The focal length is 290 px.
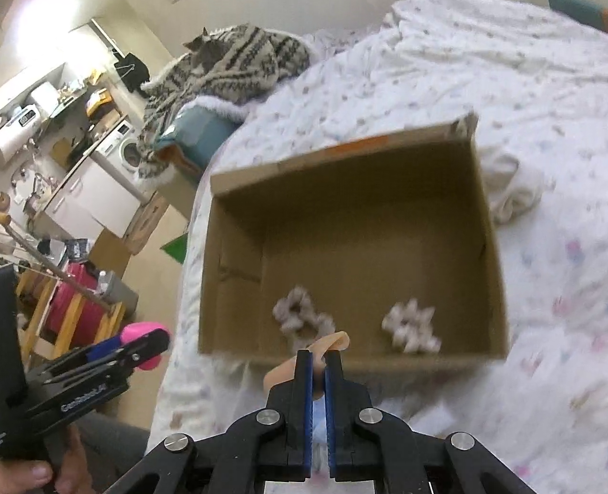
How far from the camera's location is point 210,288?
308mm

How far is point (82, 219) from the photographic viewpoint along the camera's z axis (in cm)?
198.7

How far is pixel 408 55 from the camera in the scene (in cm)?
70.7

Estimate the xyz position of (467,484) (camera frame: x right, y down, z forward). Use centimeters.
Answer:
(3.5, 5.0, 4.0)

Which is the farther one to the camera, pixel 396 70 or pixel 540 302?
pixel 396 70

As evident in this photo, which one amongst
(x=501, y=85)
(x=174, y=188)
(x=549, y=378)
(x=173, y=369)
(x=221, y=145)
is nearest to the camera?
(x=549, y=378)

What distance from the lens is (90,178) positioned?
2.122 metres

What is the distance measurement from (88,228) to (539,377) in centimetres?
278.8

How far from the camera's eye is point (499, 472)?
4.0cm

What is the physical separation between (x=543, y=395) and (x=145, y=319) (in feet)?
5.628

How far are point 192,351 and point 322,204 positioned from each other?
27.4 centimetres

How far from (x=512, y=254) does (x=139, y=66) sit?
140.51 inches

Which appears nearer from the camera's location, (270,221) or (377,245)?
(377,245)

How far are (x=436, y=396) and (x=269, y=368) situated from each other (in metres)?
0.187

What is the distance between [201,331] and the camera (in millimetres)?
285

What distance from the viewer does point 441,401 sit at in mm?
217

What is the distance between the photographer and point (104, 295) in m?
1.376

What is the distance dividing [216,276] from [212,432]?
20.1 cm

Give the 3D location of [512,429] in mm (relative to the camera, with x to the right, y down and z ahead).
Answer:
(172, 144, 159)

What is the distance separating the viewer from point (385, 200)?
32.9cm

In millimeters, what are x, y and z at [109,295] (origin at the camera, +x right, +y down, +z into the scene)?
(-1110, 239, 1393)

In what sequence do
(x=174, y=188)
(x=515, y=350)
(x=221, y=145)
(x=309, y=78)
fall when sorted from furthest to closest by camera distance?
1. (x=174, y=188)
2. (x=309, y=78)
3. (x=221, y=145)
4. (x=515, y=350)
